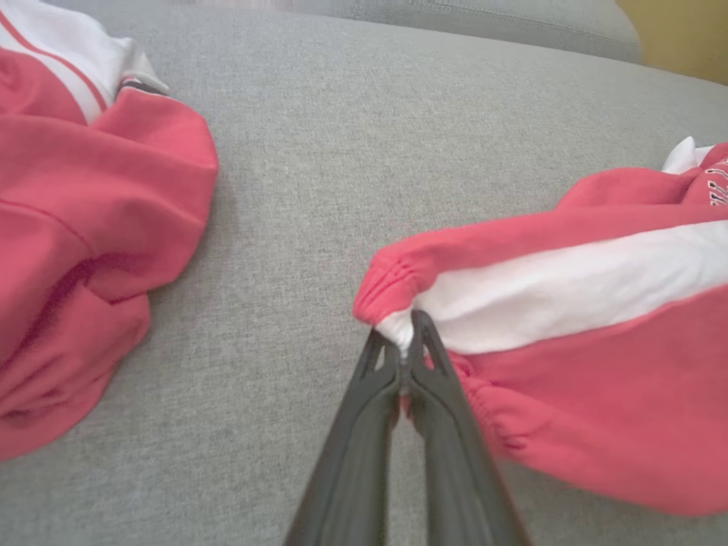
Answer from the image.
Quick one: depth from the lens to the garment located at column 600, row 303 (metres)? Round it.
0.12 metres

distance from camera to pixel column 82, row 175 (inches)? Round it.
5 inches

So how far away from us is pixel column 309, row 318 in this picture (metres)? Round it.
0.16 metres

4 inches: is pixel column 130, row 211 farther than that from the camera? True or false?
True

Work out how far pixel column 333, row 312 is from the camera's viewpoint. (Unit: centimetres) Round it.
16 centimetres

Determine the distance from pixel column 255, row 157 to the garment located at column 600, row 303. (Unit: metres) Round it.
0.18 metres

